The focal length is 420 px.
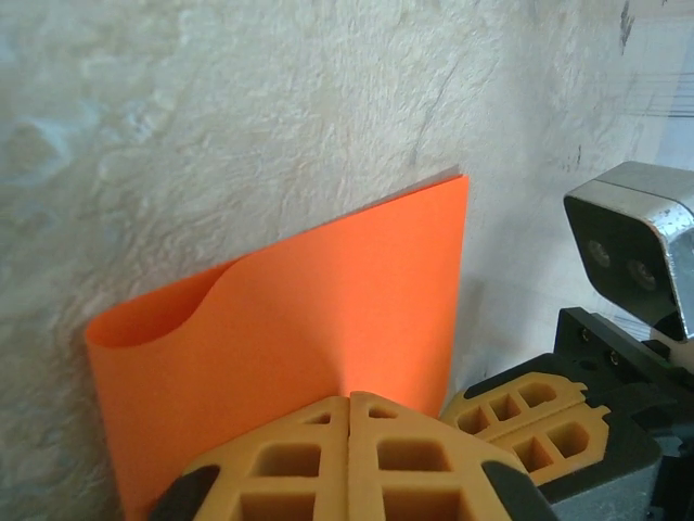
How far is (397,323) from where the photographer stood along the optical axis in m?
0.11

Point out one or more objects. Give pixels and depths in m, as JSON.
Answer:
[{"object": "orange sheet", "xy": [304, 316], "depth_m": 0.078}]

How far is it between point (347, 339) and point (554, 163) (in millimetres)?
137

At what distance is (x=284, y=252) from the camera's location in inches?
2.76

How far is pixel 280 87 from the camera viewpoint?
62mm

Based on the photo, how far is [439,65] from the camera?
3.67 inches

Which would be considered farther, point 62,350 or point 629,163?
point 629,163

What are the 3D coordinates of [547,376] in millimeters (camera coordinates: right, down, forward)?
(71, 41, 146)

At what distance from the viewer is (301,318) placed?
0.255 ft

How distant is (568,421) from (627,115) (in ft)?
0.80

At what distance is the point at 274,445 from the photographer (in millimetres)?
71

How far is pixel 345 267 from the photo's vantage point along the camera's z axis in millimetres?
84

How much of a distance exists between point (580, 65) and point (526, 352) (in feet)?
0.46

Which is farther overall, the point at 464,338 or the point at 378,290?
the point at 464,338

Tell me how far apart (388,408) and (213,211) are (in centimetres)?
5.0

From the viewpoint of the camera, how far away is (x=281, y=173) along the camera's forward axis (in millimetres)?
66

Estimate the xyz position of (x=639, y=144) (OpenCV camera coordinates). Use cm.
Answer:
(25.0, -9.5, 35.2)

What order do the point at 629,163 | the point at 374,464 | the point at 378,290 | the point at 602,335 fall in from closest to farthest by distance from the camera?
1. the point at 374,464
2. the point at 378,290
3. the point at 629,163
4. the point at 602,335
